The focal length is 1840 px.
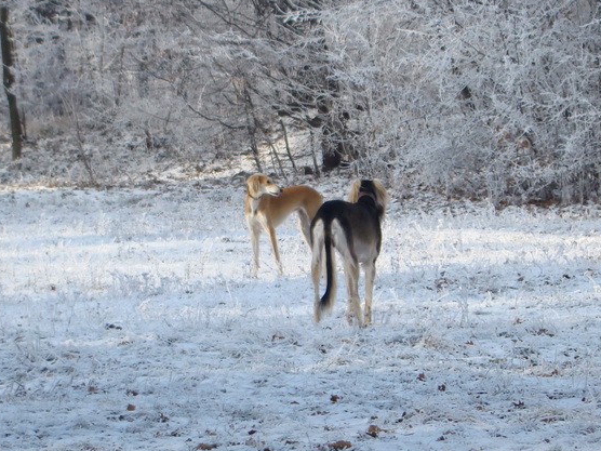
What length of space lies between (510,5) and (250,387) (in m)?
24.5

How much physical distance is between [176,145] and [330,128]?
860cm

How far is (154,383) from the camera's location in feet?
45.5

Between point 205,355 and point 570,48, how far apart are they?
74.1 ft

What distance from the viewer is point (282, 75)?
5046 centimetres

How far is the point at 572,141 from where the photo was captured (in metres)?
36.3

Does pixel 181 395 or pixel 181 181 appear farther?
pixel 181 181

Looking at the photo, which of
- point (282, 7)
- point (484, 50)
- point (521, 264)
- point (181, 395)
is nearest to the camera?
point (181, 395)

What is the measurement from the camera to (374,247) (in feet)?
57.9

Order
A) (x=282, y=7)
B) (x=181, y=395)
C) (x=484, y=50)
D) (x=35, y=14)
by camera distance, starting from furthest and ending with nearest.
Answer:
(x=35, y=14) > (x=282, y=7) > (x=484, y=50) > (x=181, y=395)

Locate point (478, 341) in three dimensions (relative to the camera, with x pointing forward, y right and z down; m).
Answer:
(16.32, 1.58, 1.03)

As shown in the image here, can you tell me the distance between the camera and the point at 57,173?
59754 mm

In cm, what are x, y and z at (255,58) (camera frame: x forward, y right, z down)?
(4931, -120, -447)

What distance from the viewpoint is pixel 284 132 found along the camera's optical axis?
51.5 meters

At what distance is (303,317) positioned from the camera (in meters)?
18.6

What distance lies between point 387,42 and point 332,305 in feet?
89.8

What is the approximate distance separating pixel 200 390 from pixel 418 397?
5.48 ft

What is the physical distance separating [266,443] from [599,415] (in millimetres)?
2210

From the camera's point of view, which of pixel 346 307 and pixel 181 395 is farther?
pixel 346 307

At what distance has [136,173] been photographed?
189 ft

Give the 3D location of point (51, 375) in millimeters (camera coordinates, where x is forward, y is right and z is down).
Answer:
(14585, -1977, 1192)

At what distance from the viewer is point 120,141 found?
65173 mm

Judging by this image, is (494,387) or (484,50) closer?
(494,387)
